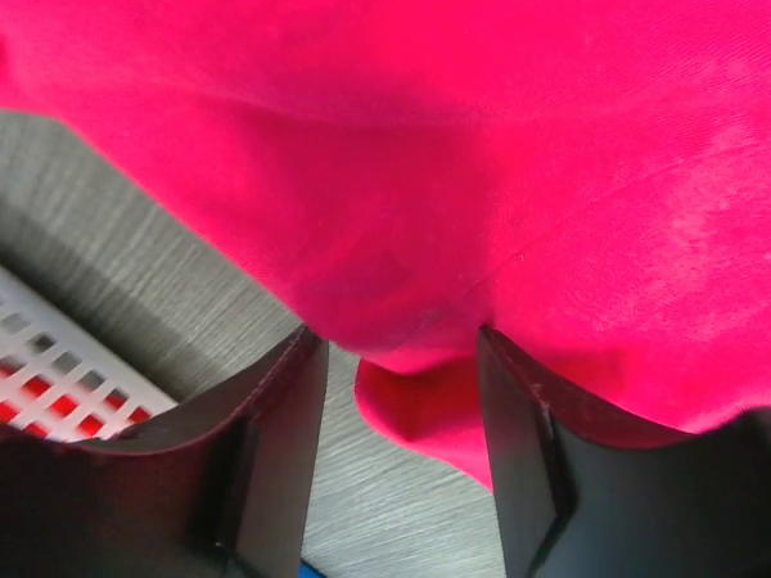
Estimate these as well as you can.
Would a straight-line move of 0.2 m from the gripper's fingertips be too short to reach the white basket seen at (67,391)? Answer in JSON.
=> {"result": false}
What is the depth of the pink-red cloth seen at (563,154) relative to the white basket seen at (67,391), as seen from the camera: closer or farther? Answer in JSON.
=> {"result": "closer"}
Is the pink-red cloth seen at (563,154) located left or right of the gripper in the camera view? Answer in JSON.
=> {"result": "right"}
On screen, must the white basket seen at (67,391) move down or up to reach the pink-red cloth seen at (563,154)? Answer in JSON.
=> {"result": "up"}
